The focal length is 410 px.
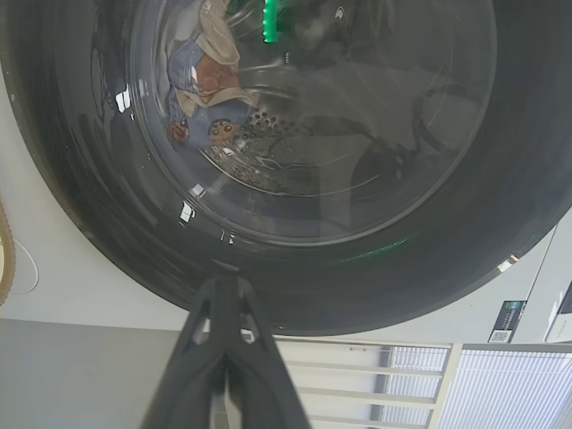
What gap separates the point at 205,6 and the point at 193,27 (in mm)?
22

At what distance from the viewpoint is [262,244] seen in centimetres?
39.0

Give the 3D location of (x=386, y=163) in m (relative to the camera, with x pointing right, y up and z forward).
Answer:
(0.088, 0.045, 0.371)

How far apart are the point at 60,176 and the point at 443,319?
1.349 ft

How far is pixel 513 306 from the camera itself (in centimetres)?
44.0

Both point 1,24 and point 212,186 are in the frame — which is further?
point 212,186

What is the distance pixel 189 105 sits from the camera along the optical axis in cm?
40.0

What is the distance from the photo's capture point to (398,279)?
382mm

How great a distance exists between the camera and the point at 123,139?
338 mm

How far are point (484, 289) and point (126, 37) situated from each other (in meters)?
0.411

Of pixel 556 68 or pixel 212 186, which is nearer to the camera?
pixel 556 68

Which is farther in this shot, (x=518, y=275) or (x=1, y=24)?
(x=518, y=275)

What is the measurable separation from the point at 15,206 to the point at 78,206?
0.125 metres

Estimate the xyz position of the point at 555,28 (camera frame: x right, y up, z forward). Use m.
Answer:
(0.171, 0.119, 0.272)

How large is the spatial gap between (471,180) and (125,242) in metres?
0.302

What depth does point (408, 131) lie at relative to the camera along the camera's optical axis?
0.353 metres

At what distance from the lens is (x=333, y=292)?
392 millimetres

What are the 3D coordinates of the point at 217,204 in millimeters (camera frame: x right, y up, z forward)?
(-70, 10, 406)

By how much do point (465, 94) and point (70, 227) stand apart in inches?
15.63

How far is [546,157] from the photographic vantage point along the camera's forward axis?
0.307 m

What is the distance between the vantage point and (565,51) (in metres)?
0.275
